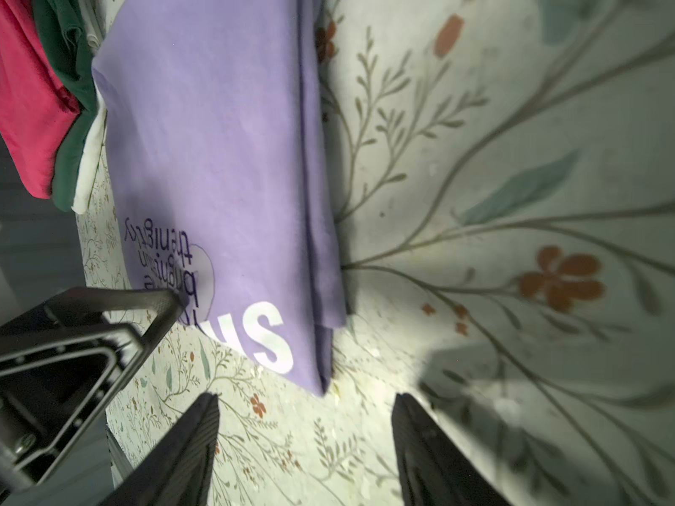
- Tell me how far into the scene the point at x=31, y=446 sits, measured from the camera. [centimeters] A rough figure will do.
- about 11 centimeters
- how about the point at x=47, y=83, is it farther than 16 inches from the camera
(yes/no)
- no
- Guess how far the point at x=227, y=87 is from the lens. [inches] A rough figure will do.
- about 4 inches
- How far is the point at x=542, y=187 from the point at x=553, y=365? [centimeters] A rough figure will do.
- about 4 centimeters
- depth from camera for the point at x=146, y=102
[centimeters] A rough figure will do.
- about 15 centimeters
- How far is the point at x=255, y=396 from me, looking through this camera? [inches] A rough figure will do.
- about 7 inches
